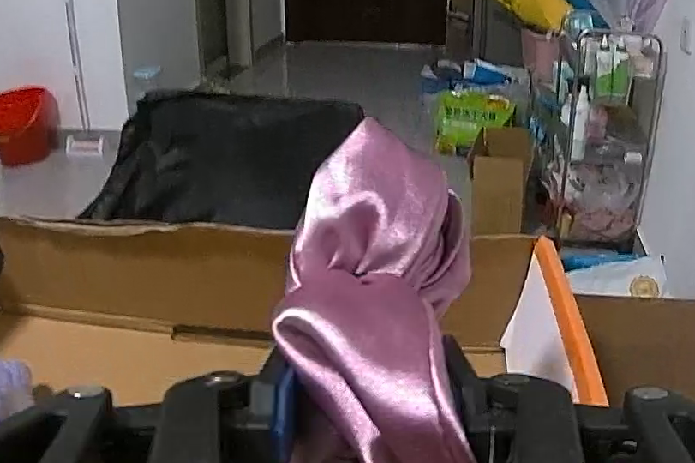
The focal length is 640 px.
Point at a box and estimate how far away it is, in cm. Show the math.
Location: (501, 155)
Edge pixels: (471, 181), (526, 181)
Apparent size = 526 - 471 = 55 px
Actual size ≈ 16.8 cm
Depth = focal length × actual size / apparent size = 640 × 16.8 / 55 = 195.5 cm
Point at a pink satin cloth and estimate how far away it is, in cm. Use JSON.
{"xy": [382, 252], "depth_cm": 14.5}
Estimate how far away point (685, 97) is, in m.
1.472
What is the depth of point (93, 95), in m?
2.627
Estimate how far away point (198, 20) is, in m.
3.374
